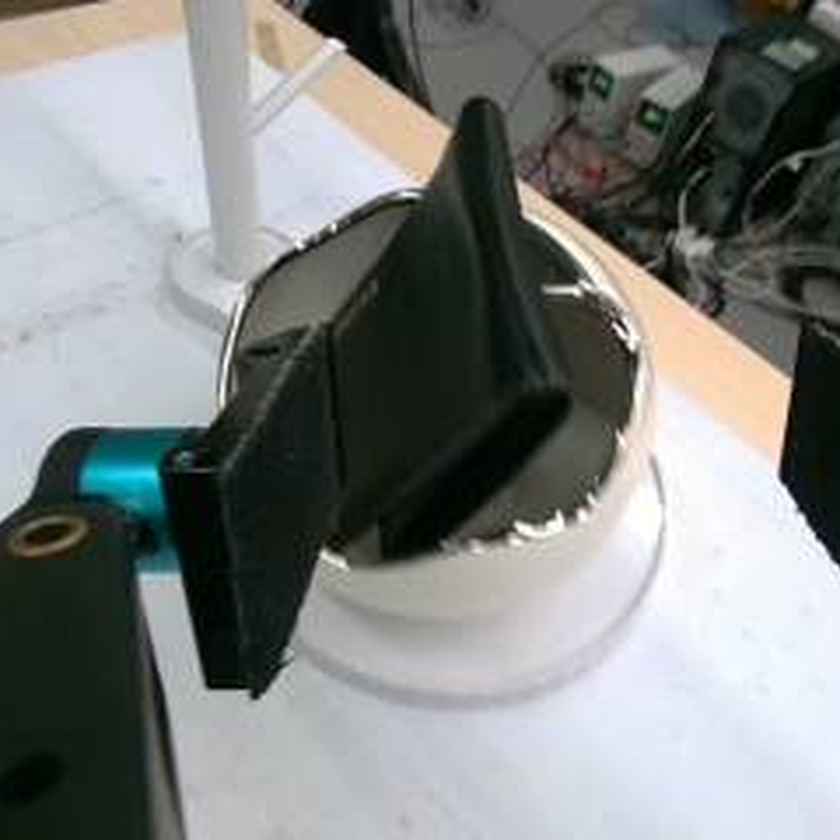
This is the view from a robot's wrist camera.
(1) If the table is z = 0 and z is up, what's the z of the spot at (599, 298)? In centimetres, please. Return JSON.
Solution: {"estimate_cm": 11.5}
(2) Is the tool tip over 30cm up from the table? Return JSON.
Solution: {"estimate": false}
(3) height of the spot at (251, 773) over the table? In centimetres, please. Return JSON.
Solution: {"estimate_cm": 0.0}
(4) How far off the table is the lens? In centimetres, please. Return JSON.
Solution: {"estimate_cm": 25.5}
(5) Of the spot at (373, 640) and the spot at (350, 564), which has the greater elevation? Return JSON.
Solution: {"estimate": "spot at (350, 564)"}
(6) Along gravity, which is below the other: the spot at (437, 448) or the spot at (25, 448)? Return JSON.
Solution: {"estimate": "spot at (25, 448)"}
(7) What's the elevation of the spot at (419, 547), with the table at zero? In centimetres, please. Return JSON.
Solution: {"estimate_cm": 8.2}
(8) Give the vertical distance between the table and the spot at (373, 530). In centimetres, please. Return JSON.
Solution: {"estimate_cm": 7.6}
